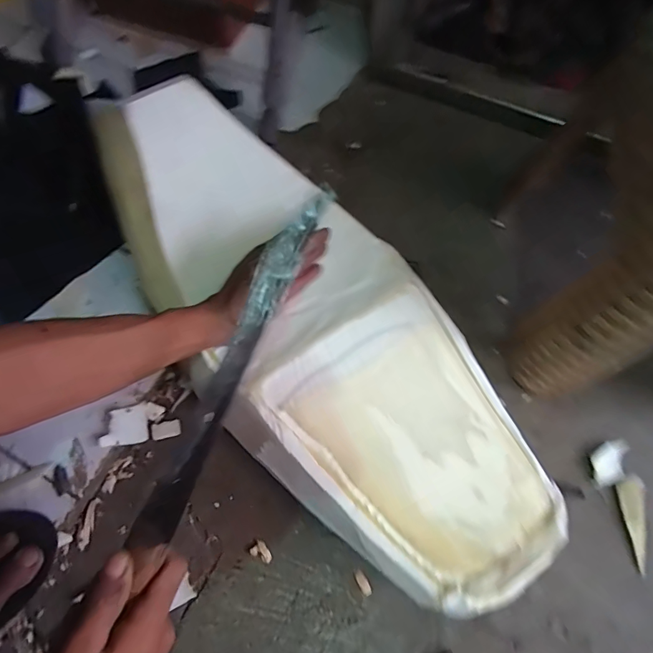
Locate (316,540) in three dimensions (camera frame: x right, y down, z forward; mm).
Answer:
(-12, 239, 489)

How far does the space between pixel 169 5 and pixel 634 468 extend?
0.91 m

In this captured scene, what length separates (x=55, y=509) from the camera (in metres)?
0.49

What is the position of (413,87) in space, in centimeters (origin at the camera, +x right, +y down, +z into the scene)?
(13.5, -37.6, 70.2)

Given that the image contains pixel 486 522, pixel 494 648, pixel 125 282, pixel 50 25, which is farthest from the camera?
pixel 50 25

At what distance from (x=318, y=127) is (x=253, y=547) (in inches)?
24.02

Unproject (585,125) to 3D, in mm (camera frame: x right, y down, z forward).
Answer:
(311, -242, 550)

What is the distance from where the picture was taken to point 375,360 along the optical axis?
1.503ft

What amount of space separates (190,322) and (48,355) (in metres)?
0.12

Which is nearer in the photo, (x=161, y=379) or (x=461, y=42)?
(x=161, y=379)

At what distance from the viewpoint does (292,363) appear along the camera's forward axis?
17.62 inches

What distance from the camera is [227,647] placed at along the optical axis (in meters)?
0.45

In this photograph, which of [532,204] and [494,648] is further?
[532,204]

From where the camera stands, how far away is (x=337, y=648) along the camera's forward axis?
45.8 centimetres

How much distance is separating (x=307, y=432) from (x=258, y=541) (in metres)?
0.16

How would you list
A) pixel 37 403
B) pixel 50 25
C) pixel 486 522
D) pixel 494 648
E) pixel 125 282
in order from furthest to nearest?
pixel 50 25
pixel 125 282
pixel 494 648
pixel 486 522
pixel 37 403

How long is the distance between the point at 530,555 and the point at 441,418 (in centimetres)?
14.1

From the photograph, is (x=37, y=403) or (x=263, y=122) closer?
(x=37, y=403)

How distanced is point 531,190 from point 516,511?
0.42 metres

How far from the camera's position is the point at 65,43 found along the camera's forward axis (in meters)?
0.72

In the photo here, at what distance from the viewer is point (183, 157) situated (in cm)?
52.1

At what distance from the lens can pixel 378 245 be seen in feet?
1.74

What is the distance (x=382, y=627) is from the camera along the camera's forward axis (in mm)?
464
